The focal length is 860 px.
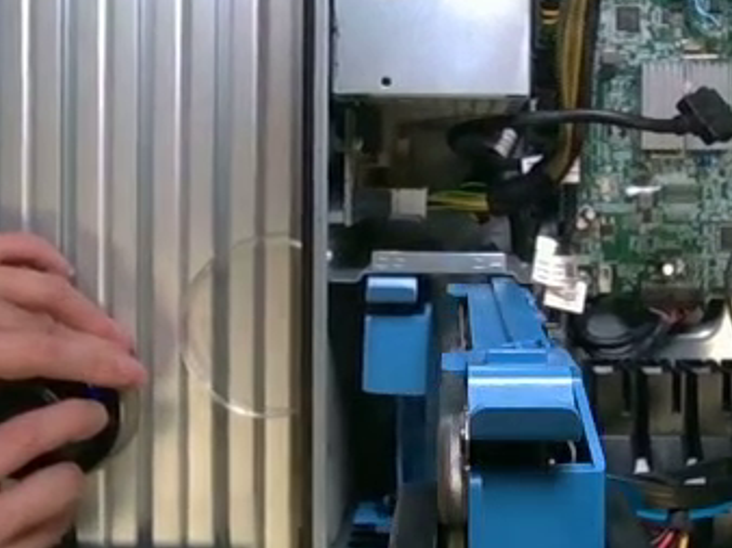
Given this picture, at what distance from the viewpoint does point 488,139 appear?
1.338 ft

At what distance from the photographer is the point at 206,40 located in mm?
447

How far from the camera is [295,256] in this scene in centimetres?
45.4

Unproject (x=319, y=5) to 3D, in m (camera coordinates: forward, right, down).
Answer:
(0.264, -0.015, -0.085)

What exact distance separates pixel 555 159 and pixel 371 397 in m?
0.12

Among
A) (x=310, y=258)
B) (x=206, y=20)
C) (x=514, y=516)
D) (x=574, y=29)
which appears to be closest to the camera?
(x=514, y=516)

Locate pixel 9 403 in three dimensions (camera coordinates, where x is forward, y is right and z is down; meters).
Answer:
(0.422, -0.165, 0.059)

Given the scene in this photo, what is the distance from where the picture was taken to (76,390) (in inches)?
17.31

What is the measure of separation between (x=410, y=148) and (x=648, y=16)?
13.4cm

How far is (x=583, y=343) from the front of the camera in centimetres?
41.8

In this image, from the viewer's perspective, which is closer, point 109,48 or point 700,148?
point 700,148

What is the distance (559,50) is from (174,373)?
0.873ft

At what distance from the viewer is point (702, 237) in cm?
40.6

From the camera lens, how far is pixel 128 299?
467 millimetres

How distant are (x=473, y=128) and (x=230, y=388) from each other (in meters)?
0.21

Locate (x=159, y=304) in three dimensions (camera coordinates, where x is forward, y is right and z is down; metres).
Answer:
(0.465, -0.108, 0.015)

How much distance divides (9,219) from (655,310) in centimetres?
33.7

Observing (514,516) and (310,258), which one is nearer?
(514,516)

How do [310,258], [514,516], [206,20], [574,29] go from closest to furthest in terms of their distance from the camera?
[514,516], [310,258], [574,29], [206,20]

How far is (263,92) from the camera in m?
0.45

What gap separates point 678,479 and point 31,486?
11.18 inches

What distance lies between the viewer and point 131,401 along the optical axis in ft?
1.55

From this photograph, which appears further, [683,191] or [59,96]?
[59,96]
